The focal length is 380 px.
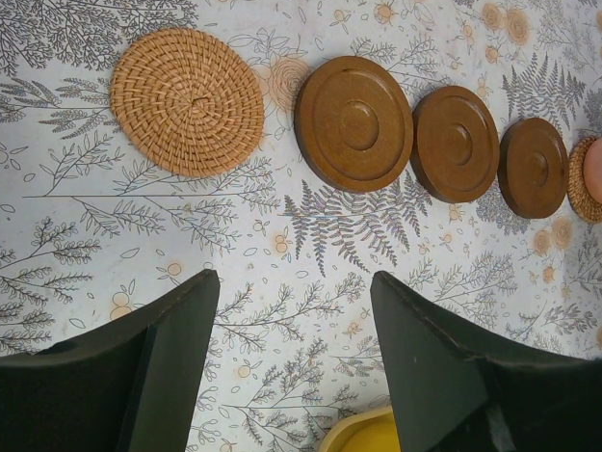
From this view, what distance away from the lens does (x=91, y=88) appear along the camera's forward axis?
22.8 cm

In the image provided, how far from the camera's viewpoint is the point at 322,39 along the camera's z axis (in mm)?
299

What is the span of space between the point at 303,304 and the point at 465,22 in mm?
319

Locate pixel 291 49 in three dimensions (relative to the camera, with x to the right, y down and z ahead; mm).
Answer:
(-7, -135, 287)

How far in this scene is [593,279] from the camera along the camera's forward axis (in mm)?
463

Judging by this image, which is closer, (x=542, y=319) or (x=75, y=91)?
(x=75, y=91)

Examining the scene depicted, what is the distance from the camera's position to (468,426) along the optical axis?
0.066 m

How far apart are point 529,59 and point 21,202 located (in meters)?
0.491

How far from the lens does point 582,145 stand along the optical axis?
44.5 cm

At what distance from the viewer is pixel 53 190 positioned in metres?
0.219

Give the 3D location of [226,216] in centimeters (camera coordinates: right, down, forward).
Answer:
(-5.2, -0.7, 26.4)

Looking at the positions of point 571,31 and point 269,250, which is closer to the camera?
point 269,250

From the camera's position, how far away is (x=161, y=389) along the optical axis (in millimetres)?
91

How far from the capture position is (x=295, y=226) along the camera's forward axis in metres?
0.287

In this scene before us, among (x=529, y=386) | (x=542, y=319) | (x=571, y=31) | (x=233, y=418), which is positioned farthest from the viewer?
(x=571, y=31)

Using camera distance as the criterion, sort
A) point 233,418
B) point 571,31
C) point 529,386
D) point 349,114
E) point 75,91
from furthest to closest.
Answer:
1. point 571,31
2. point 349,114
3. point 233,418
4. point 75,91
5. point 529,386

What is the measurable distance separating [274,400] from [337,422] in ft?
0.204

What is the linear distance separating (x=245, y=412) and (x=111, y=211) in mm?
167

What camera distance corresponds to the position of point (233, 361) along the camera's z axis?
264 mm

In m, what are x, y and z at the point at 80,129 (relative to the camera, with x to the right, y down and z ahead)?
(-0.133, -0.058, 0.225)

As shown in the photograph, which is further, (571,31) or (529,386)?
(571,31)

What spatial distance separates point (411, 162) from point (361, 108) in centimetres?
7.0

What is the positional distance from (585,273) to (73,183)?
54.6 centimetres
